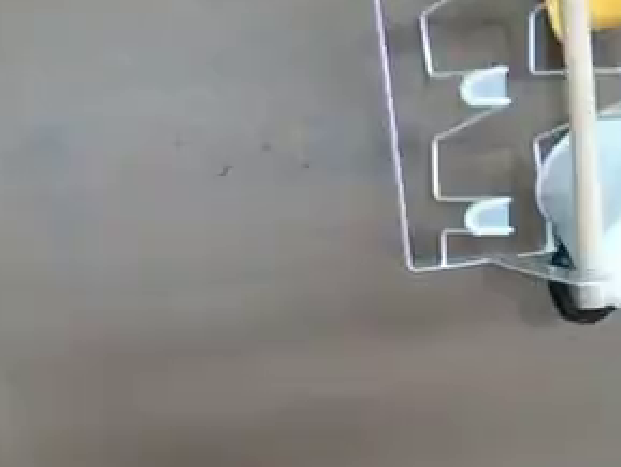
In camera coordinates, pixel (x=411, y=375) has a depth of 24.9 inches.
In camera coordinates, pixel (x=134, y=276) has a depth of 23.7 inches.
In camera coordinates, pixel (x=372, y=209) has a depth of 24.4 inches.
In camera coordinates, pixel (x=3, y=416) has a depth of 23.4 inches.
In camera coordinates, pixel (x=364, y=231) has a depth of 24.4 inches.
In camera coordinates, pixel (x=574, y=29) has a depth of 17.9 inches.
